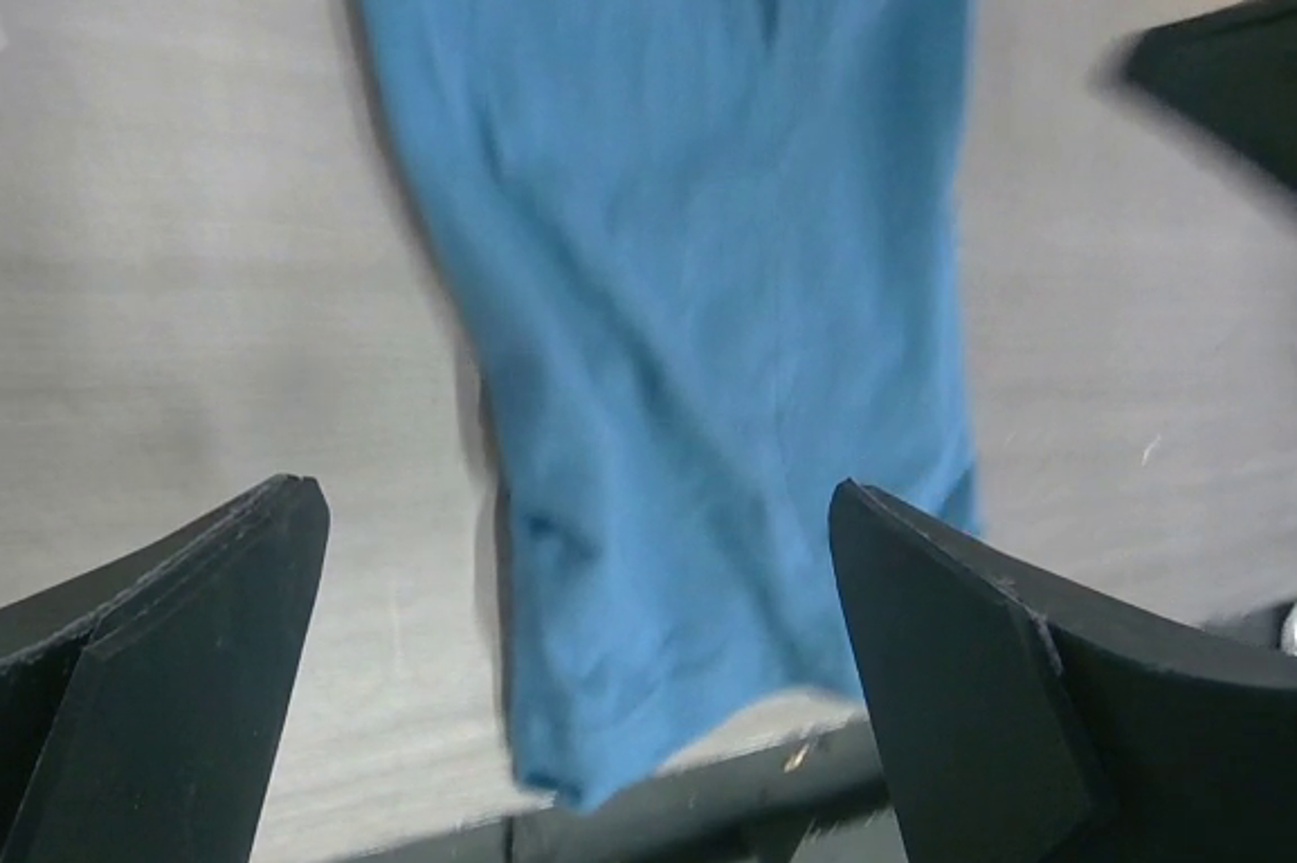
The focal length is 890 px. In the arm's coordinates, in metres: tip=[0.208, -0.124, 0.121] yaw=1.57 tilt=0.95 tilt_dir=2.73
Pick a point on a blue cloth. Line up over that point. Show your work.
Blue cloth: at (670, 66)
Going straight down, the gripper lands at: (384, 447)
Gap right in the image ≈ 0.087 m
Gap up in the image ≈ 0.115 m
Image right, in the arm's axes = (cos(yaw), sin(yaw)) = (cos(1.57), sin(1.57)) = (0.001, 1.000)
Image up, in the arm's axes = (-sin(yaw), cos(yaw)) = (-1.000, 0.001)
Move = gap right * image right + gap up * image up = 0.087 * (0.001, 1.000) + 0.115 * (-1.000, 0.001) = (-0.115, 0.087) m
New position = tip + move = (0.208, -0.124) + (-0.115, 0.087) = (0.093, -0.037) m
Length of the move = sqrt((-0.115)^2 + 0.087^2) = 0.144 m
Lined up before the move (within 0.02 m)? 0.144 >= 0.02, so no
